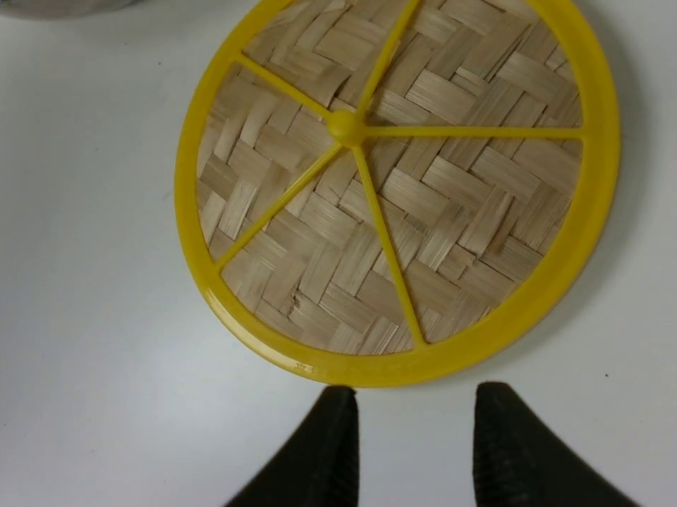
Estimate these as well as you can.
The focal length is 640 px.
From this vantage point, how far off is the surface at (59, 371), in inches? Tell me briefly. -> The surface at (59, 371) has a depth from the camera of 15.1 inches.
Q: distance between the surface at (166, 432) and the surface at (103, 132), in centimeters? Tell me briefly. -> As the crow flies, the surface at (166, 432) to the surface at (103, 132) is 18.4 centimeters.
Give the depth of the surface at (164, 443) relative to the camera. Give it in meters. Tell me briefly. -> The range from the camera to the surface at (164, 443) is 0.345 meters.
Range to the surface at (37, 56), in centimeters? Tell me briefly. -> Along the camera's viewing axis, the surface at (37, 56) is 43.7 centimeters out.
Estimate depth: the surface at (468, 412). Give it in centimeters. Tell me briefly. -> From where the picture was taken, the surface at (468, 412) is about 28.0 centimeters away.
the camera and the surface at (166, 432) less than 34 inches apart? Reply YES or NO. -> YES
